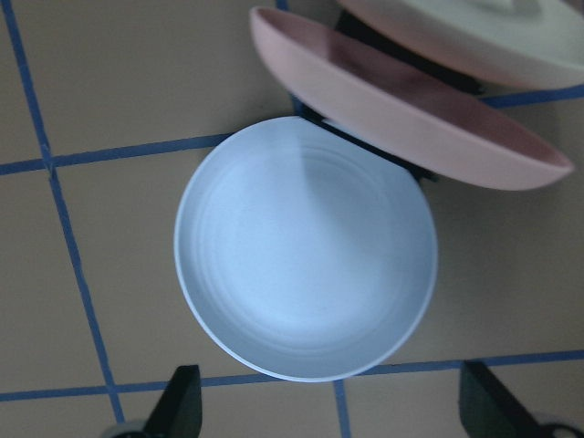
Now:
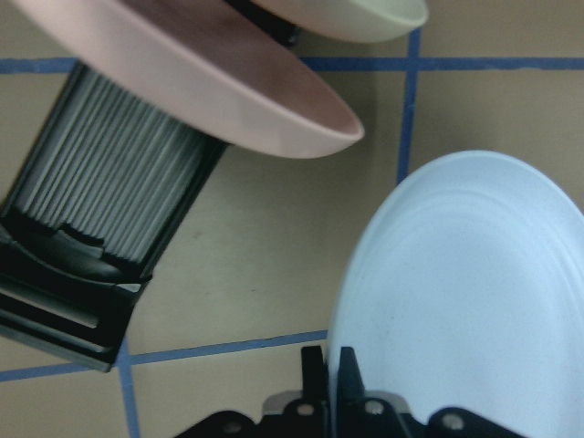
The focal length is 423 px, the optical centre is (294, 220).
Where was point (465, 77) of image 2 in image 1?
out of view
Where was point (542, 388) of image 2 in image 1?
out of view
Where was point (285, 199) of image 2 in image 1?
[468, 228]
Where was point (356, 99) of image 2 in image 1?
[537, 130]
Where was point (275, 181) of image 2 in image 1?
[458, 212]
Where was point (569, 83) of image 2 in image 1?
out of view
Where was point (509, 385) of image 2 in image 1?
out of view
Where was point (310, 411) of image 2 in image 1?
on the gripper
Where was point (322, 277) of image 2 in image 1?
[508, 303]
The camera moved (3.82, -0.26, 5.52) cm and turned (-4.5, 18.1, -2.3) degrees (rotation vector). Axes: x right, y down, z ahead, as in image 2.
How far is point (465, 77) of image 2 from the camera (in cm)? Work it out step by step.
In image 1: out of view, so can't triangulate
Depth by eye ≈ 35.1 cm
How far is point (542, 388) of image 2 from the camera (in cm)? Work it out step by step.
In image 1: out of view, so can't triangulate
Depth by eye ≈ 23.2 cm
